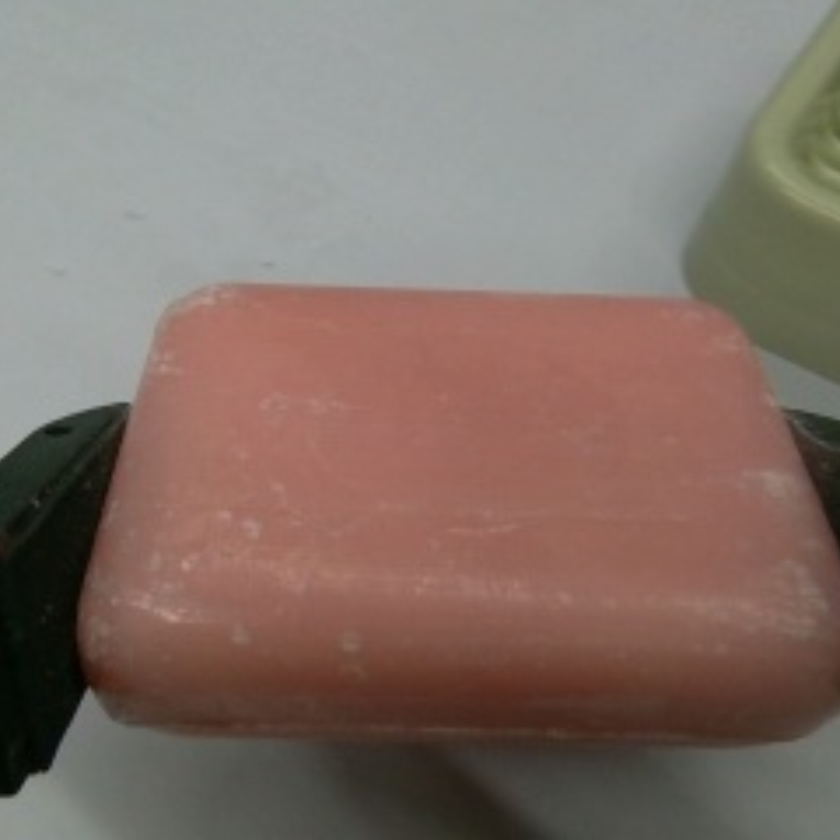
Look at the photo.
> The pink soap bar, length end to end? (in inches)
~2.8 inches
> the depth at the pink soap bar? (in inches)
~2.8 inches
